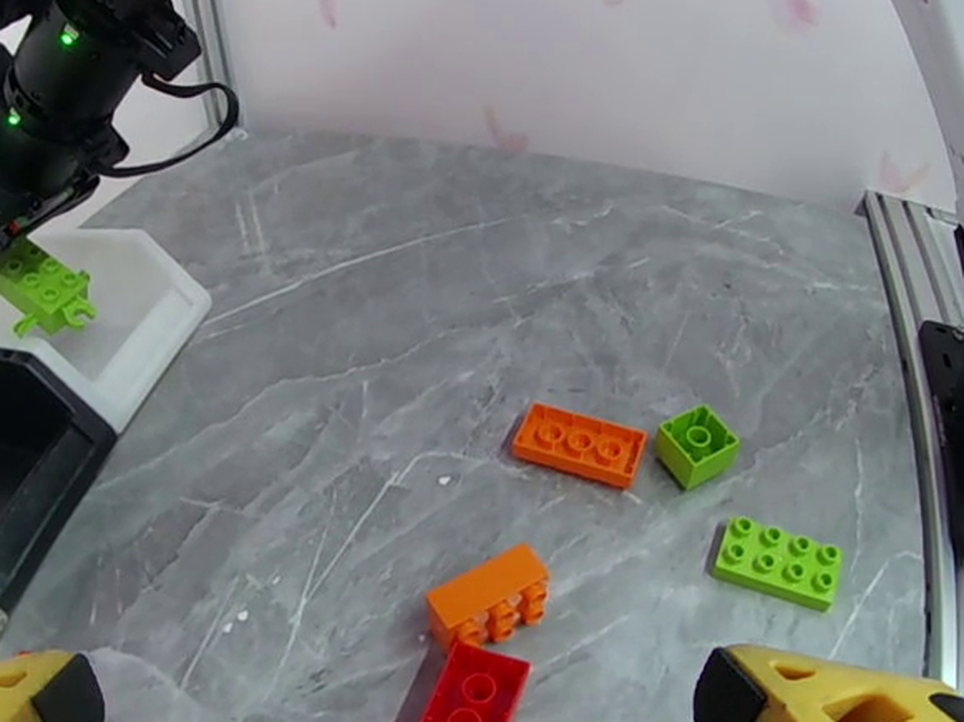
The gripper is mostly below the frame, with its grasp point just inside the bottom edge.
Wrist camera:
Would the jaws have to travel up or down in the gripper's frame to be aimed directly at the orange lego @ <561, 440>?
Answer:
down
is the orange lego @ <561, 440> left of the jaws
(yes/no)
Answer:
no
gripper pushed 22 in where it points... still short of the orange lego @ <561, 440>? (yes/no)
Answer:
no
